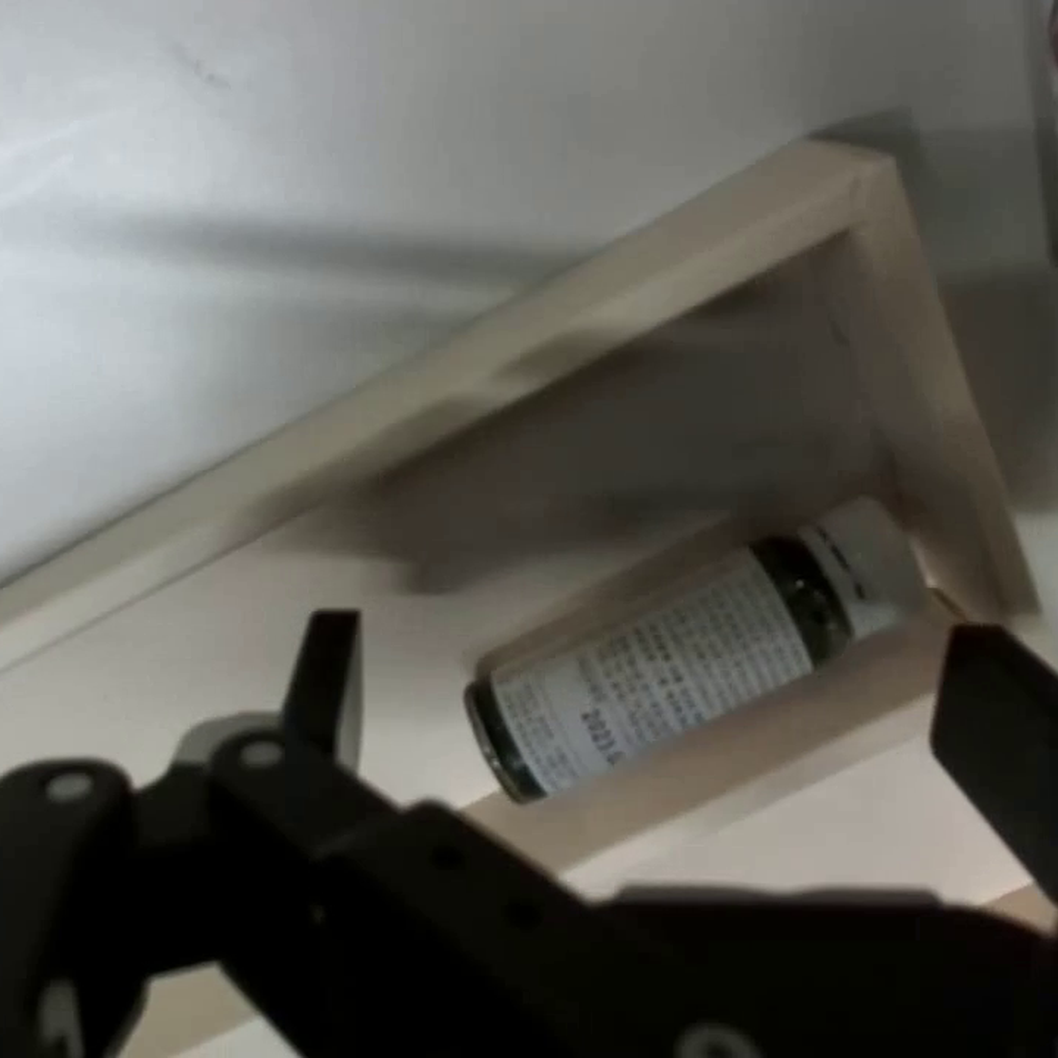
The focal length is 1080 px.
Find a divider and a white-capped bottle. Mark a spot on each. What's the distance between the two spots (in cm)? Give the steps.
Divider: at (729, 766), depth ≈ 19.4 cm
White-capped bottle: at (648, 675), depth ≈ 18.1 cm
Difference across the image ≈ 2.5 cm
Depth difference = 19.4 − 18.1 = 1.3 cm
Straight-line distance = √(difference across the image² + depth difference²) = √(2.5² + 1.3²) = 2.8 cm
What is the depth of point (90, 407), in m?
0.173
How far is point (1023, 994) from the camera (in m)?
0.075
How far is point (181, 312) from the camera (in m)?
0.168
